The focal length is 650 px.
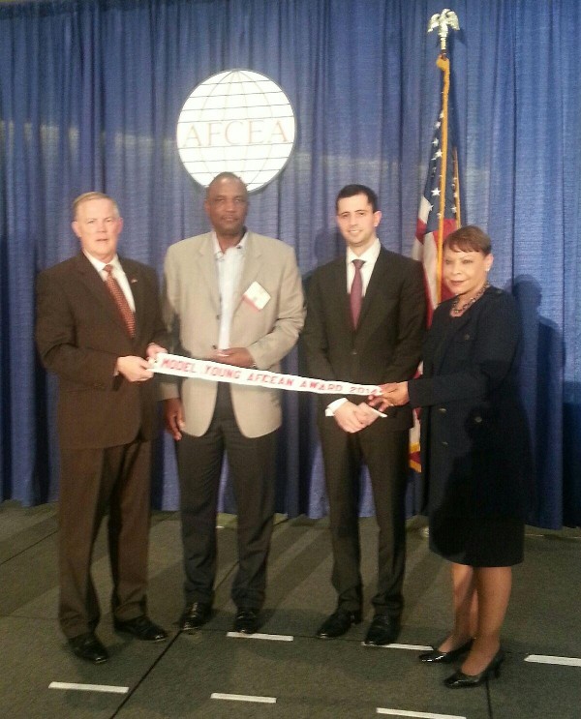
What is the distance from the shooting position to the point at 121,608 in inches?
102

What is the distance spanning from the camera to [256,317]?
8.45ft

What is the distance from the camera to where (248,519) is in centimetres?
262

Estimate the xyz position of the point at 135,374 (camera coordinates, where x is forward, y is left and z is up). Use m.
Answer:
(2.29, 0.55, -0.05)

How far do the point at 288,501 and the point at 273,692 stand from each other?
5.92ft

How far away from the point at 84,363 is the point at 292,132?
218cm

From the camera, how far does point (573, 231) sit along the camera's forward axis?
3.66 m

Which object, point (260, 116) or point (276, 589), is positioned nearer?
point (276, 589)

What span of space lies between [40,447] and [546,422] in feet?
10.5

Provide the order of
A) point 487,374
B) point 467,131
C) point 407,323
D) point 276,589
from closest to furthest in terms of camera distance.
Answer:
1. point 487,374
2. point 407,323
3. point 276,589
4. point 467,131

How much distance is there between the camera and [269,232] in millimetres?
3912

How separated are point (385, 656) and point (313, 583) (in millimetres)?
726

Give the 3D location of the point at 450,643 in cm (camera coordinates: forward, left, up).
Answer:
(240, -60, -106)

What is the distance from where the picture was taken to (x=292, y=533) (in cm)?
380

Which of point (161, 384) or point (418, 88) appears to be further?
point (418, 88)

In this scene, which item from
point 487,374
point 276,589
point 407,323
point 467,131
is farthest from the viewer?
point 467,131

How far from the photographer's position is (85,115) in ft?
13.1

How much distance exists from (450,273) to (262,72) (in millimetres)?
2291

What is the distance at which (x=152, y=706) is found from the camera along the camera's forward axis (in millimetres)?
2135

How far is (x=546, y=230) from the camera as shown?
368 centimetres

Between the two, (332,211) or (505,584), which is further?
(332,211)

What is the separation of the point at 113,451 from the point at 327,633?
110 centimetres

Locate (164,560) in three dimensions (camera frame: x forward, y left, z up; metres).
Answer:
(3.39, 0.66, -1.06)
